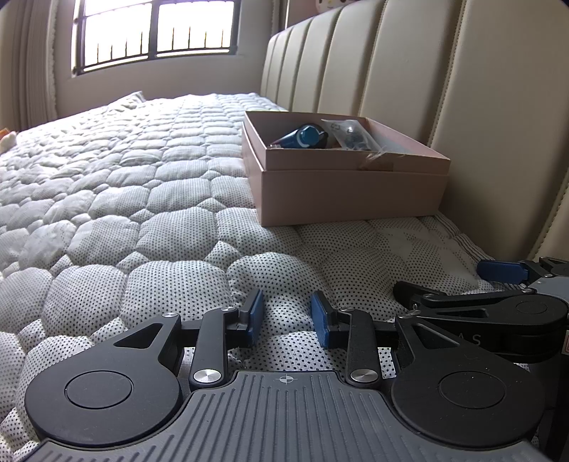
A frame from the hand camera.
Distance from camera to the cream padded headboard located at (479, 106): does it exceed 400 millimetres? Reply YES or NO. NO.
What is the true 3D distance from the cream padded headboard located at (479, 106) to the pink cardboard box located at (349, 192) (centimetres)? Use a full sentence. Taking depth into account, the cream padded headboard located at (479, 106) and the pink cardboard box located at (349, 192) are 18.7 centimetres apart.
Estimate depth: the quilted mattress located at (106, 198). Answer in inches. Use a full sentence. From the viewpoint of this photo, the quilted mattress located at (106, 198) is 9.5 inches away.
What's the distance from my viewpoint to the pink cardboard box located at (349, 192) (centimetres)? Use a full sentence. The depth of the pink cardboard box located at (349, 192) is 22.5 centimetres.
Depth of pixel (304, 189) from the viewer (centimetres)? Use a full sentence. Looking through the camera, pixel (304, 189) is about 21.3 centimetres away.
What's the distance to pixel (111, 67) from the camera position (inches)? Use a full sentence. The distance between the lens and pixel (111, 67) is 56.6 inches.
